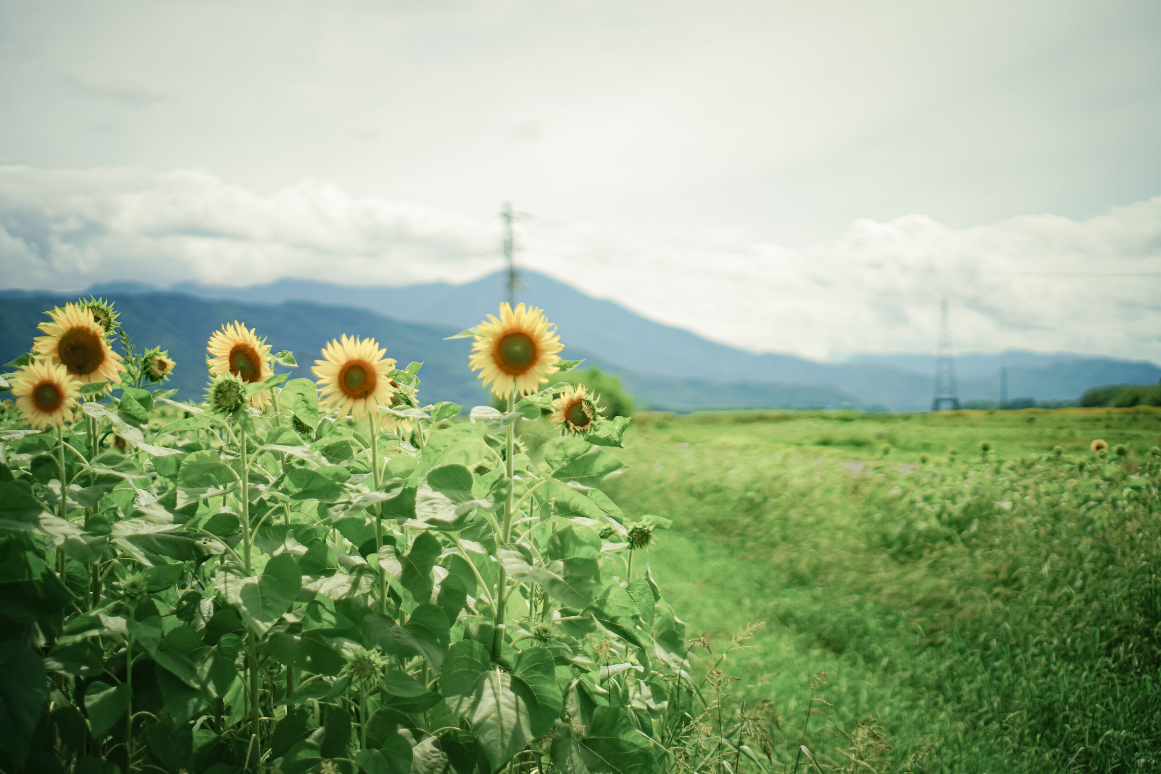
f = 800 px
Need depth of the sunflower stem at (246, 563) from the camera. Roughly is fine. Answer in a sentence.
From the lens, the sunflower stem at (246, 563) is about 1.8 metres away.
